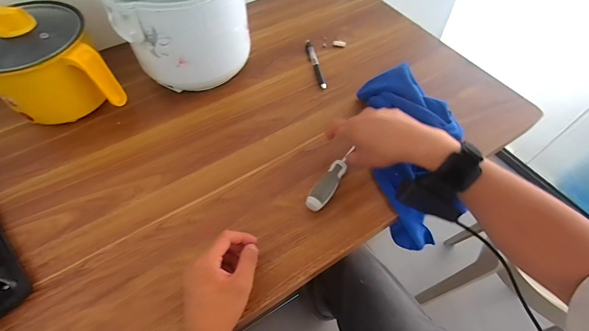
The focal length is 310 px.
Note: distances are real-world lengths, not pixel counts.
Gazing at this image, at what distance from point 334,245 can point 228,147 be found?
0.768 ft

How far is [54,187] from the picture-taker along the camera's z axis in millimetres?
470

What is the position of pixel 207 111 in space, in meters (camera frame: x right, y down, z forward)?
(-0.155, -0.096, 0.556)

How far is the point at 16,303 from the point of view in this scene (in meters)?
0.372

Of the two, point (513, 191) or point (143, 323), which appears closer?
point (513, 191)

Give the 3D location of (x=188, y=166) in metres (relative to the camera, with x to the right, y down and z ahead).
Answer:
(-0.167, 0.002, 0.491)

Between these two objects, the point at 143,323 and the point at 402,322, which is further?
the point at 402,322

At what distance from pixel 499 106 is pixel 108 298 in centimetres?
73.2

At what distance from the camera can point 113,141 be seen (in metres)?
0.520

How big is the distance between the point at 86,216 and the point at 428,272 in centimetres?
102.9

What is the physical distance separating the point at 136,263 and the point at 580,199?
1.567 metres

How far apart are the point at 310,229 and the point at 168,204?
0.209 m

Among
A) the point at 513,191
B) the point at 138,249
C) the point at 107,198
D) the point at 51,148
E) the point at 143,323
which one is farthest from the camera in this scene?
the point at 51,148

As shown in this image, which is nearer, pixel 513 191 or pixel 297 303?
pixel 513 191

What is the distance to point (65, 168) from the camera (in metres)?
0.493

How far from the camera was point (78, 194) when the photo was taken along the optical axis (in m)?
0.464

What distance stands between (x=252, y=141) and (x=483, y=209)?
34.2cm

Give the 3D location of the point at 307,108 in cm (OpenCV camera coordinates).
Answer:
(2.4, -10.5, 56.8)

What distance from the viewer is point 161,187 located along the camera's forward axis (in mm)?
466

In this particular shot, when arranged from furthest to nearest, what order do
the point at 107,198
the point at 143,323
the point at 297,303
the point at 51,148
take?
the point at 297,303 > the point at 51,148 > the point at 107,198 > the point at 143,323

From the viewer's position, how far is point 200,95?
575mm

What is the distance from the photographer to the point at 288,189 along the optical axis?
467 millimetres

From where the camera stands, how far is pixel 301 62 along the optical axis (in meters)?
0.633
